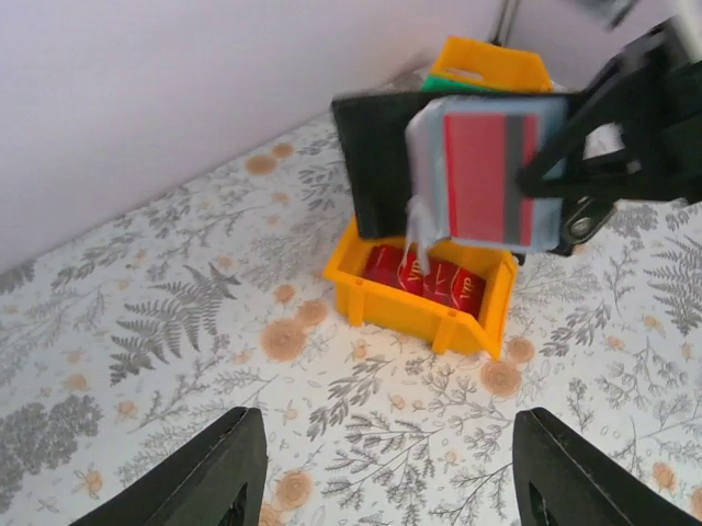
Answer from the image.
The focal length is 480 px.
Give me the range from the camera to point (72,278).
0.528 m
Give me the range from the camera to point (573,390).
0.453 m
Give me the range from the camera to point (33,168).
0.486 m
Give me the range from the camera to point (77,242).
0.559 m
